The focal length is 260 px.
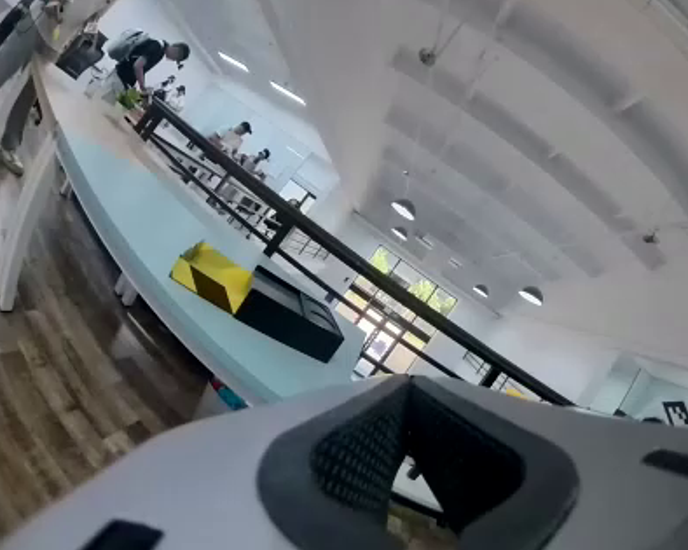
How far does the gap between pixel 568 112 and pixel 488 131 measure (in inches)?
51.87

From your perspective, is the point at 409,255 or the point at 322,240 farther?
the point at 409,255

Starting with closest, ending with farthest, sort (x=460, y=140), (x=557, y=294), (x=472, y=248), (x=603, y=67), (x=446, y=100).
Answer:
1. (x=603, y=67)
2. (x=446, y=100)
3. (x=460, y=140)
4. (x=557, y=294)
5. (x=472, y=248)

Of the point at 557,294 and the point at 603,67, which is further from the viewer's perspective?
the point at 557,294

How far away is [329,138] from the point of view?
4.11 metres

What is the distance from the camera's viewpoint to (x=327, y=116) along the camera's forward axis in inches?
139.77

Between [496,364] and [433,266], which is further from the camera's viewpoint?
[433,266]

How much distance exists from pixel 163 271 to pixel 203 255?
0.18 meters

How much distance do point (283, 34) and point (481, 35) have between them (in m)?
2.05

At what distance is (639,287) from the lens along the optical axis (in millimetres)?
2709

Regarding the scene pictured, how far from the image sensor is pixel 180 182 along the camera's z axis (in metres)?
1.35

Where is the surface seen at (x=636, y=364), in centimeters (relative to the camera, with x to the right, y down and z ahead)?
(544.5, 195.8, 307.8)

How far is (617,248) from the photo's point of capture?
2.78 metres

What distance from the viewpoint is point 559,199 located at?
3.10m

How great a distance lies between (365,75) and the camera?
325.9 centimetres

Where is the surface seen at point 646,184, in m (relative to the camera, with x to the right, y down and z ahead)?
(3.505, -1.024, 1.720)

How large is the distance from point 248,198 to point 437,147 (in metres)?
3.33

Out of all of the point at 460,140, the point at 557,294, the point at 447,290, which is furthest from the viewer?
the point at 447,290

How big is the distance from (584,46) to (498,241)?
4.27 meters

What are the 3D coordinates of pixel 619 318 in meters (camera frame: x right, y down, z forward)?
(5.219, 1.026, 3.411)

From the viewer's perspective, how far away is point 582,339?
4137 millimetres

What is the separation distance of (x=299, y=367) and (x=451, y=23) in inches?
131.10

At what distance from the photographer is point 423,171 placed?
4997mm
